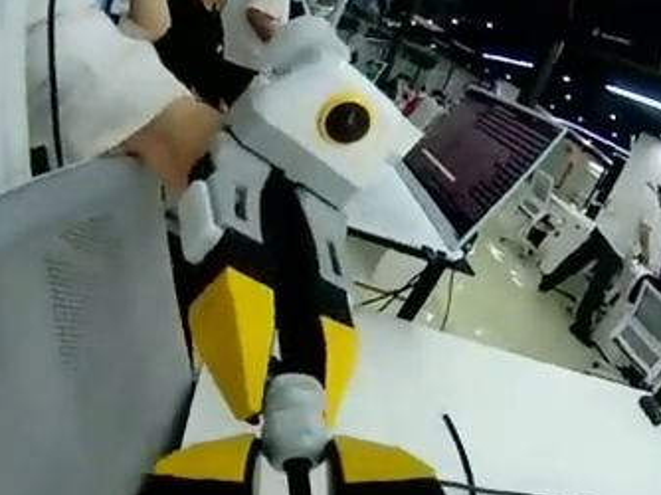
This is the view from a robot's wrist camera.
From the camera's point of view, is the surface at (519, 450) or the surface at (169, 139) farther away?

Seen from the camera, of the surface at (169, 139) and the surface at (519, 450) the further one is the surface at (519, 450).

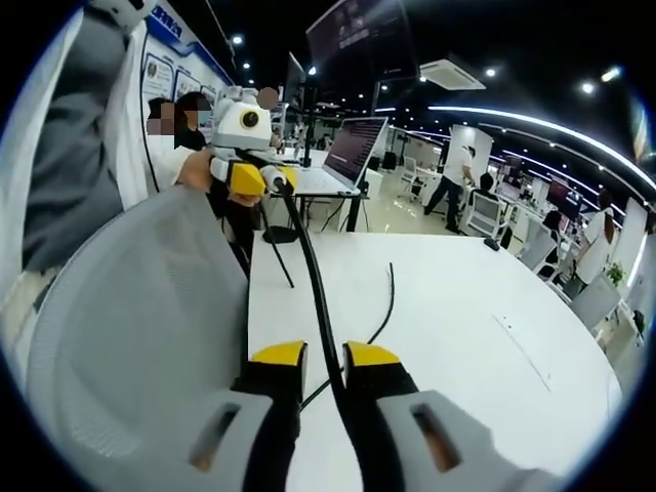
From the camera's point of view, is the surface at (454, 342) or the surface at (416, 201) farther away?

Seen from the camera, of the surface at (416, 201) and the surface at (454, 342) the further one is the surface at (416, 201).

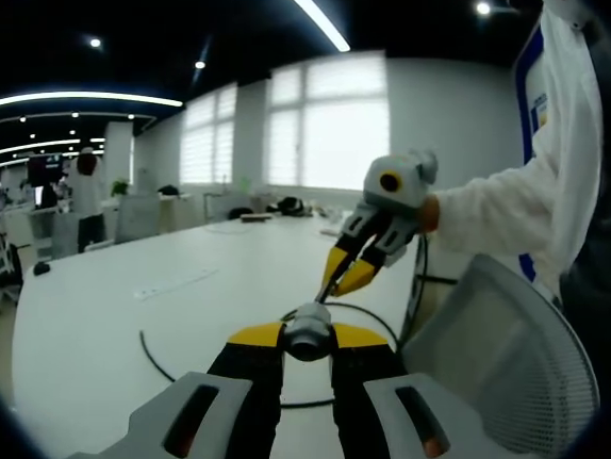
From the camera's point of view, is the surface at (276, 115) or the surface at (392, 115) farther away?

Seen from the camera, of the surface at (392, 115) and the surface at (276, 115) the further one is the surface at (276, 115).

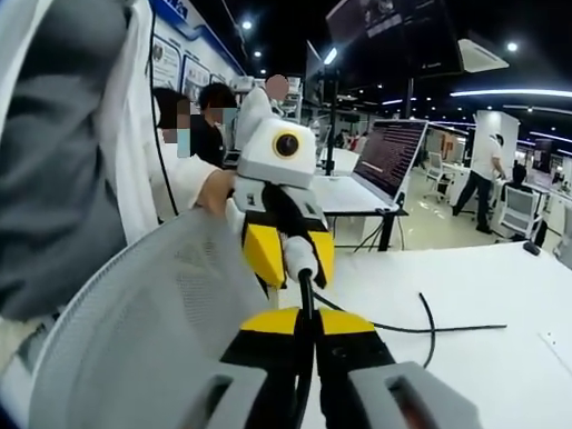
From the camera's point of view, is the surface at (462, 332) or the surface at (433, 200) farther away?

Seen from the camera, of the surface at (433, 200) and the surface at (462, 332) the further one is the surface at (433, 200).

